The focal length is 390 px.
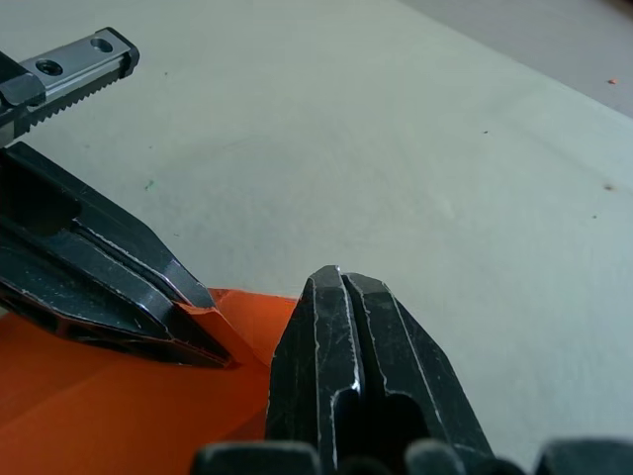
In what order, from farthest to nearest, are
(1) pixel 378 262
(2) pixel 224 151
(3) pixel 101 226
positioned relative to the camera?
(2) pixel 224 151
(1) pixel 378 262
(3) pixel 101 226

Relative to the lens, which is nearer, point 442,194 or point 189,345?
point 189,345

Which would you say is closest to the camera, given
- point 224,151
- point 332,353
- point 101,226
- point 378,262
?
point 332,353

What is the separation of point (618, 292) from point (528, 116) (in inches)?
3.79

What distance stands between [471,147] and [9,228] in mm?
171

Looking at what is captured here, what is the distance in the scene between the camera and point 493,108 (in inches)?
7.57

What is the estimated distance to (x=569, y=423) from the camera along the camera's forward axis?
107mm

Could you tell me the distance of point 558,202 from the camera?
0.158m

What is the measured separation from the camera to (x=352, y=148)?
172 mm

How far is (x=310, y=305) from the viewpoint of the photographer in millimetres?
77

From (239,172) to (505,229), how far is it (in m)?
0.107

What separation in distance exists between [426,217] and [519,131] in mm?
77

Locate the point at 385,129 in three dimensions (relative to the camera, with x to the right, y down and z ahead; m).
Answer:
(0.032, -0.050, 0.181)

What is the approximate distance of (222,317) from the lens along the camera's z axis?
0.326 ft

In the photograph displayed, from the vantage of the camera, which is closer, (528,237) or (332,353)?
(332,353)

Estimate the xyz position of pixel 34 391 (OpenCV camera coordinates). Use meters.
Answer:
(-0.076, 0.042, 0.102)

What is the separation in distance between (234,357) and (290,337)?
0.042m

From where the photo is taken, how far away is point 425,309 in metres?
0.126

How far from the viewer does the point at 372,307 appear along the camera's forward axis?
0.247 ft

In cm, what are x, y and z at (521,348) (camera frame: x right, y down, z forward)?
(6.4, 3.5, 11.9)

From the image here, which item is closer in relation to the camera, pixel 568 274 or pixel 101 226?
pixel 101 226

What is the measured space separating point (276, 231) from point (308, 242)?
1.3cm

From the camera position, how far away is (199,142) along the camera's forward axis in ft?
0.551
